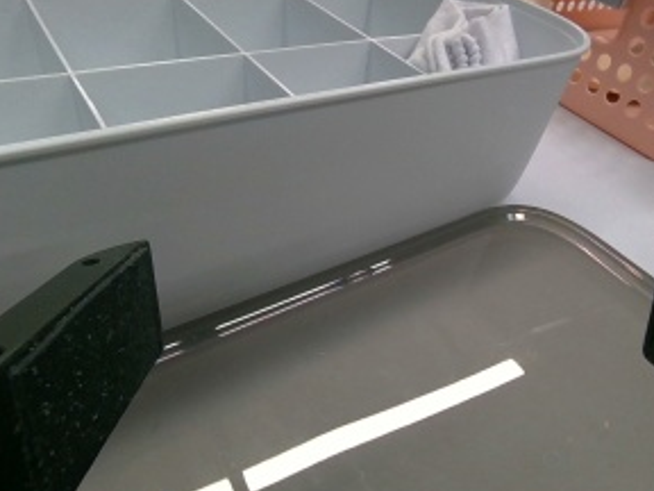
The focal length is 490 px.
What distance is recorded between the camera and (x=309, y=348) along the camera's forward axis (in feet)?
0.52

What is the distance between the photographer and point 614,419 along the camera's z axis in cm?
15.0

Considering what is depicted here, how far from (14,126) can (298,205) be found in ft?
0.32

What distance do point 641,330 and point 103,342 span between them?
7.33 inches

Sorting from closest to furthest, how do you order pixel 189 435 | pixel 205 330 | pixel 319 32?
pixel 189 435
pixel 205 330
pixel 319 32

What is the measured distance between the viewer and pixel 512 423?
146 mm

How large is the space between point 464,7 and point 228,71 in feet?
0.40

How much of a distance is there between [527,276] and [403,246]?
52mm

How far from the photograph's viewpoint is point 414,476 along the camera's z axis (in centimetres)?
13.2

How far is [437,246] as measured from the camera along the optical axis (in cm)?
20.3

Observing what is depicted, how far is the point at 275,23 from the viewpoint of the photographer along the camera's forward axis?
0.28 meters

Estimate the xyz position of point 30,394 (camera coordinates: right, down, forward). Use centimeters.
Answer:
(-3.4, 1.7, 5.7)

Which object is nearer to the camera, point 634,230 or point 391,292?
point 391,292

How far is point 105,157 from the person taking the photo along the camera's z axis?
107 mm

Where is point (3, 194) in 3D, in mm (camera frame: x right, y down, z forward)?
(-64, -10, 101)

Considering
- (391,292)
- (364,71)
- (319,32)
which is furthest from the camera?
(319,32)

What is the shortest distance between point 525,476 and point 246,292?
0.10 m

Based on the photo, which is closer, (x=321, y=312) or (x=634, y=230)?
(x=321, y=312)

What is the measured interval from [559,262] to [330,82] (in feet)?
0.42

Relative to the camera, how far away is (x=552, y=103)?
0.632ft

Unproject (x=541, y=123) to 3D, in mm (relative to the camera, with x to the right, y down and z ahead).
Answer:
(88, -50, 199)

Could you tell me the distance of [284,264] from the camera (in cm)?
16.6

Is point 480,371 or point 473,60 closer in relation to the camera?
point 480,371
